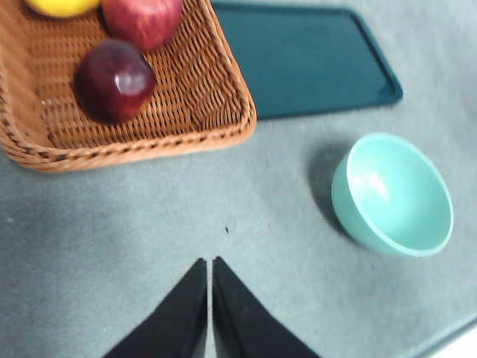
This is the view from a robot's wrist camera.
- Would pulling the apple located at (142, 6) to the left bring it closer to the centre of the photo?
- no
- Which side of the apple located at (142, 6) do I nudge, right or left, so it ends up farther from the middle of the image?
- right
